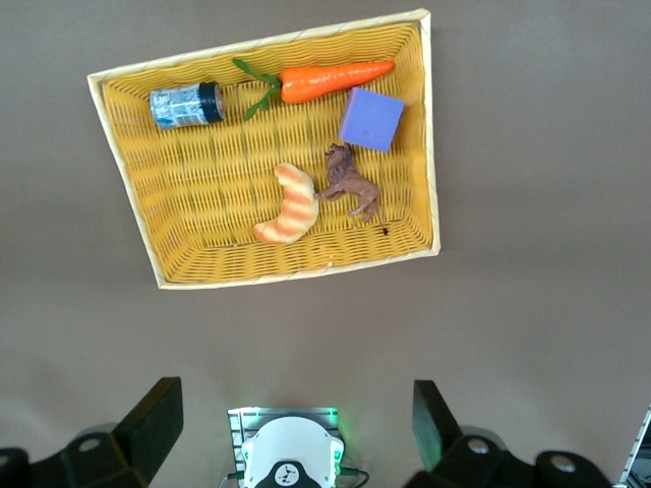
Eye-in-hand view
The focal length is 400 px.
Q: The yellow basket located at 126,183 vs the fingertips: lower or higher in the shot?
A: higher
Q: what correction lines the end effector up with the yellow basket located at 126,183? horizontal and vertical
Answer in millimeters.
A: left 238; up 99
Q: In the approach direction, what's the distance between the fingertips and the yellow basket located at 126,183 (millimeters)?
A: 342
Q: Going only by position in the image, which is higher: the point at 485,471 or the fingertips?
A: the fingertips
